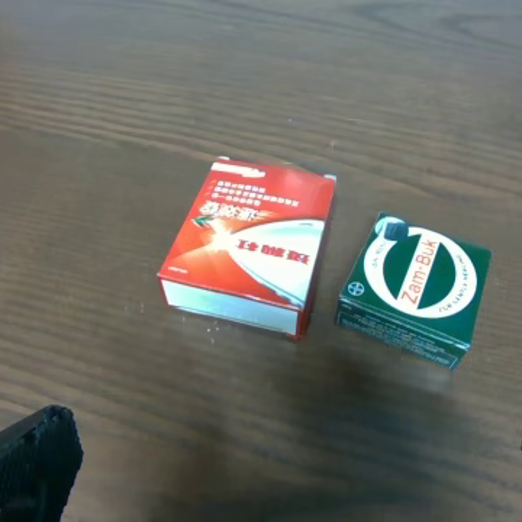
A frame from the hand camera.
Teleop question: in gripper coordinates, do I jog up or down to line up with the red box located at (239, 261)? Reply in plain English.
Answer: For pointing at the red box located at (239, 261), the required vertical shift in the end effector's frame is down.
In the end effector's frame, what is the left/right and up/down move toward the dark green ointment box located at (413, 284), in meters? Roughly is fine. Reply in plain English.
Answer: The alignment correction needed for the dark green ointment box located at (413, 284) in the gripper's own frame is 0.06 m right and 0.04 m down.
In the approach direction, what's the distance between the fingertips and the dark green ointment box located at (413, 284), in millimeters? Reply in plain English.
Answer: Moving straight along its axis, the tool tip reaches the level of the dark green ointment box located at (413, 284) after 128 mm.
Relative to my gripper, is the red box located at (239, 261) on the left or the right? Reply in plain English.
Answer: To bring the tool in line with the red box located at (239, 261), nudge it left.
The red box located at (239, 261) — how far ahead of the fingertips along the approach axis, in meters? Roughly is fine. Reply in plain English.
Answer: In the pointing direction, the distance still to close between the jaws and the red box located at (239, 261) is 0.13 m.
